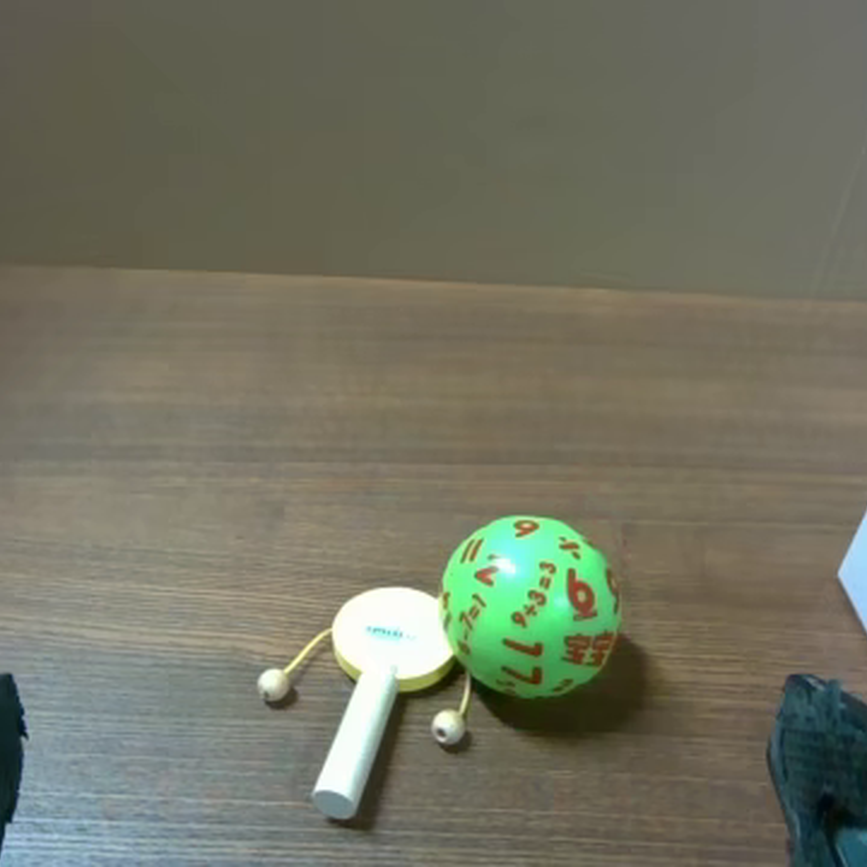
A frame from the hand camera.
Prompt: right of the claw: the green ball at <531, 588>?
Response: yes

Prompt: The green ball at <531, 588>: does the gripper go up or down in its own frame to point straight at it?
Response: down

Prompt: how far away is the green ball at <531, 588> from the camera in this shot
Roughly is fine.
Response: approx. 10 in

